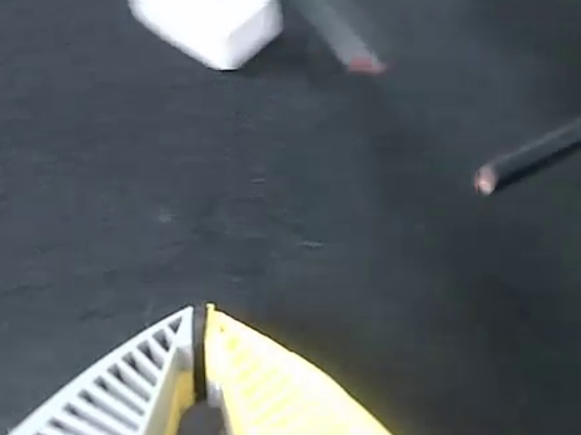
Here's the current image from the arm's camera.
How far does the camera sit from the spot at pixel (127, 307)? No need to be exact.
Answer:
Looks like 0.16 metres.
The spot at pixel (221, 358) vs the spot at pixel (283, 155): is the first one farther from the camera?
Answer:
No
Tell me how far into the scene the spot at pixel (185, 68) sits, measured from the camera. No need to be exact.
Answer:
I'd say 0.22 metres.
Measured from the camera, is the spot at pixel (27, 40) farther than the spot at pixel (184, 315)?
Answer:
Yes
Depth reading at the spot at pixel (282, 403)? No need to be exact.
Answer:
Around 0.10 metres.
Report the point-to-point distance between the spot at pixel (221, 358) and the spot at pixel (27, 40). No need to be exact.
Answer:
Roughly 0.17 metres in a straight line.
